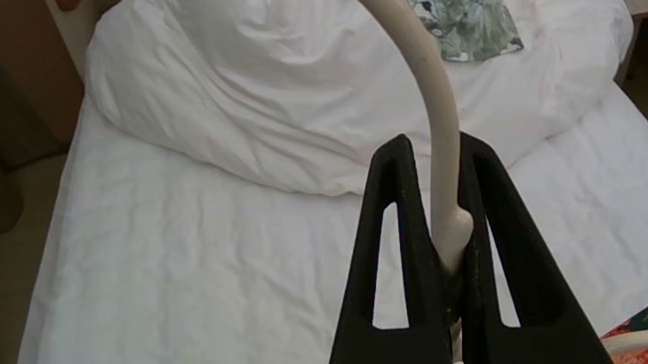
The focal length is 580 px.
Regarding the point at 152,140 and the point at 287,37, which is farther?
the point at 152,140

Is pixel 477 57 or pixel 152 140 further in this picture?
pixel 152 140

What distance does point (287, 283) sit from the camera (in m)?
0.96

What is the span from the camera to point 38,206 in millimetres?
1970

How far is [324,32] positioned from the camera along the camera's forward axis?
94.4 centimetres

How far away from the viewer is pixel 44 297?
100.2cm

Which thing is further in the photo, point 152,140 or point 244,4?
point 152,140

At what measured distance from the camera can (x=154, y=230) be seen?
107.5 centimetres

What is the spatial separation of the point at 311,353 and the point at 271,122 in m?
0.42

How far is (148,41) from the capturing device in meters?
1.15

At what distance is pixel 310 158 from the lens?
41.46 inches

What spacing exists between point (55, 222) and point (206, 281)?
1.206 feet

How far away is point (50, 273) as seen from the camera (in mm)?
1038

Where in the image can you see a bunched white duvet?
(239, 75)

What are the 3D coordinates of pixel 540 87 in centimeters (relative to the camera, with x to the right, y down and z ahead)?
(40.5, -17.7, 103.8)

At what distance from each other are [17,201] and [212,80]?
115.3cm

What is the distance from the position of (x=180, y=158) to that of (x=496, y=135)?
63.2 centimetres

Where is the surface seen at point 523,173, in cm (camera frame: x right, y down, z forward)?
(37.7, -1.6, 105.4)
